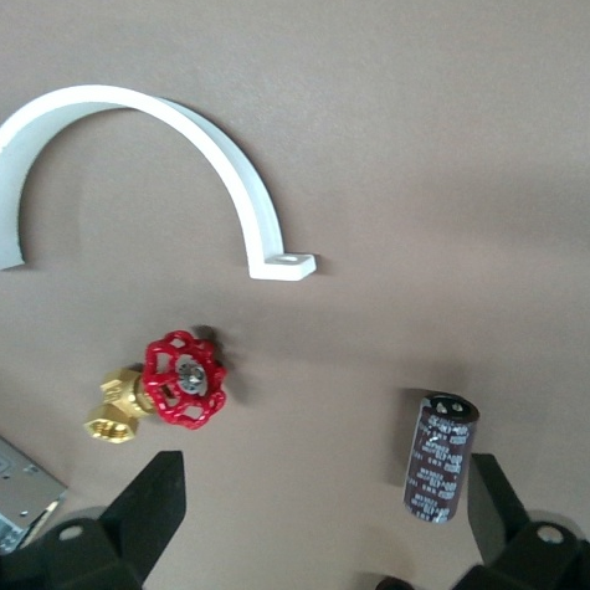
### In a straight line, how far is the valve at (167, 388) from the fingertips? Roughly is fine. Write numbers in words.
Eleven centimetres.

### how far is the dark cylindrical capacitor at (441, 457) in front of gripper along the direction its pointing
Roughly is fine. Write numbers in words.
Seven centimetres.

### How far does the dark cylindrical capacitor at (441, 457) sit to either side of the jaws? Roughly is fine. Write numbers in words.
Right five centimetres.

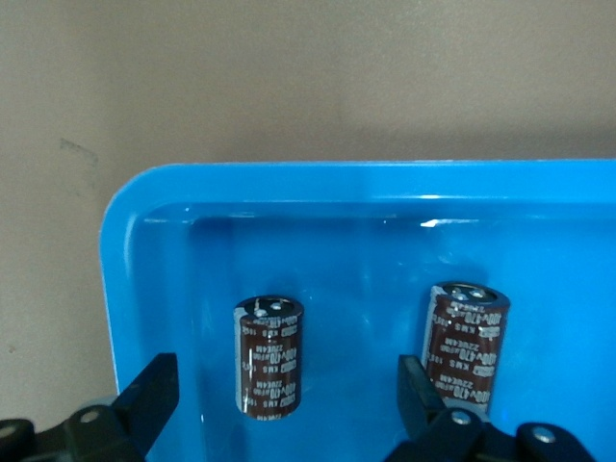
### In a straight line, how far is the electrolytic capacitor at (269, 357) from the fingertips? Roughly is fine. Write numbers in words.
Two centimetres.

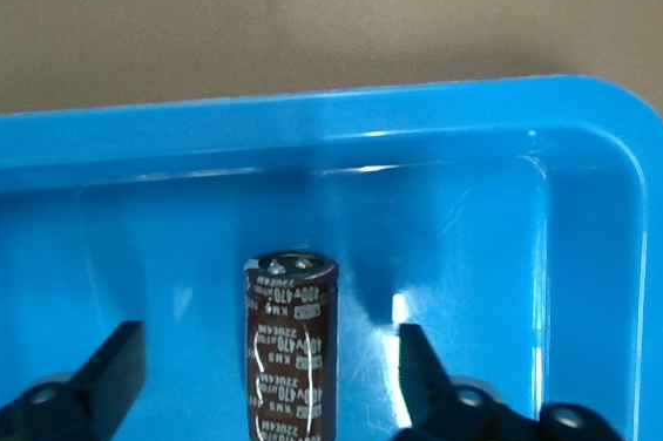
### In a straight line, how far is the dark brown capacitor at (290, 351) from the fingertips? Roughly is fine. Write numbers in words.
Three centimetres.

